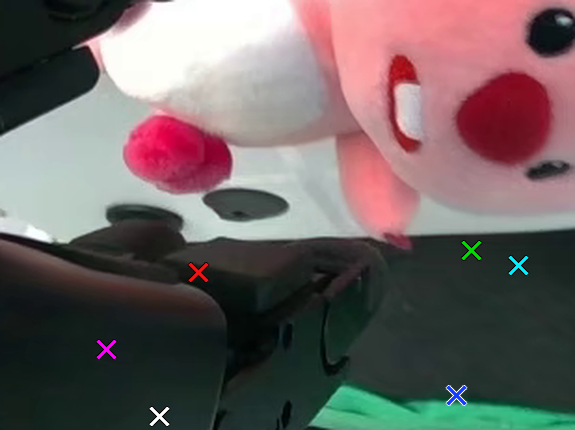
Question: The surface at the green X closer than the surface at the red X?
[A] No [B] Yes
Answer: [A]

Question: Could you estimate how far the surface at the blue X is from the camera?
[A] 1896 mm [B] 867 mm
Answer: [B]

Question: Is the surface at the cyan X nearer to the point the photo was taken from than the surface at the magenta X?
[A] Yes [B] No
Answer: [B]

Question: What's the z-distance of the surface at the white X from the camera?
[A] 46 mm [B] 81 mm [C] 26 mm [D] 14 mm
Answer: [B]

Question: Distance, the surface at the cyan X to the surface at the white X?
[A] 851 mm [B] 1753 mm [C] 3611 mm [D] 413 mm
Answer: [A]

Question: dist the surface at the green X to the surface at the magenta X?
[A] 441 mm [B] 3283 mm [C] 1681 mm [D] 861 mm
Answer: [D]

